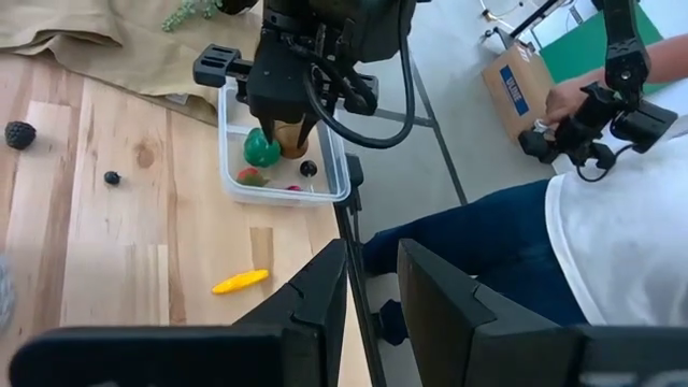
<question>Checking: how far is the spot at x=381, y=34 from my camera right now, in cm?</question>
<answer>Approx. 26.5 cm.</answer>
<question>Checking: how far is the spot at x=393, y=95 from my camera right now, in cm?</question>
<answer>Approx. 231.2 cm.</answer>
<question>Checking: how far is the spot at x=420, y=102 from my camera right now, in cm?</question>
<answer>Approx. 243.9 cm.</answer>
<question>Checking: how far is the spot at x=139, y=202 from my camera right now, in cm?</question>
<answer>Approx. 38.7 cm.</answer>
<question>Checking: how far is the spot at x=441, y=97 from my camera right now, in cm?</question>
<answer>Approx. 263.1 cm.</answer>
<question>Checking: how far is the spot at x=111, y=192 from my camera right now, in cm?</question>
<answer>Approx. 37.5 cm.</answer>
